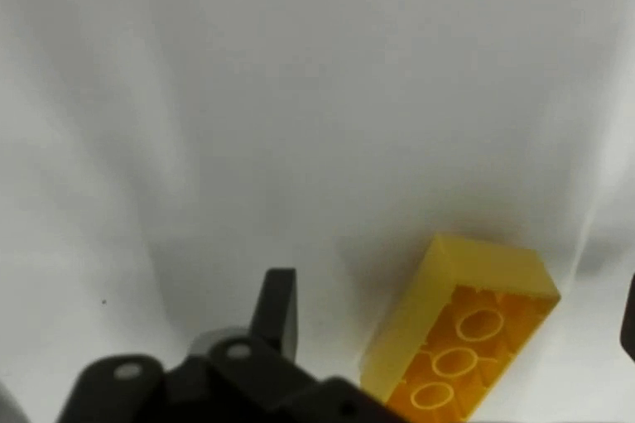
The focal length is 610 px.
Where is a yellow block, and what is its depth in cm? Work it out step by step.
Position in the image: (456, 338)
Edges: (404, 290), (511, 364)
Apparent size = √((511 − 404)² + (364 − 290)²) = 130 px
Physical size ≈ 3.7 cm
Depth = focal length × physical size ÷ apparent size = 610 × 3.7 ÷ 130 = 17.4 cm
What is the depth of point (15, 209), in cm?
14.3
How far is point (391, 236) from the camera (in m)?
0.165
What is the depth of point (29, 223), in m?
0.146
